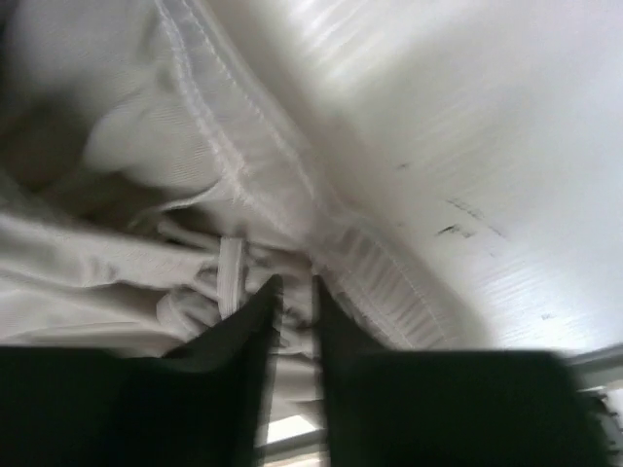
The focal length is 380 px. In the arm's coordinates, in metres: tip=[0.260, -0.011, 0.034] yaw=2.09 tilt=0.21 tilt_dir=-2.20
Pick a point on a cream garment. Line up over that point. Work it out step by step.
Cream garment: pixel (163, 187)
Spot straight below the gripper: (299, 259)
Error right in the picture ≈ -0.051 m
Error up in the picture ≈ 0.032 m
Picture right, in the arm's axes = (cos(yaw), sin(yaw)) = (cos(2.09), sin(2.09)) = (-0.496, 0.868)
Picture up, in the arm's axes = (-sin(yaw), cos(yaw)) = (-0.868, -0.496)
Move = error right · picture right + error up · picture up = -0.051 · (-0.496, 0.868) + 0.032 · (-0.868, -0.496) = (-0.002, -0.060) m
Goal = tip + move = (0.260, -0.011) + (-0.002, -0.060) = (0.258, -0.071) m
Length of the move = √((-0.002)² + (-0.060)²) = 0.060 m
Lined up before moving (within 0.02 m)? 0.060 ≥ 0.02, so no
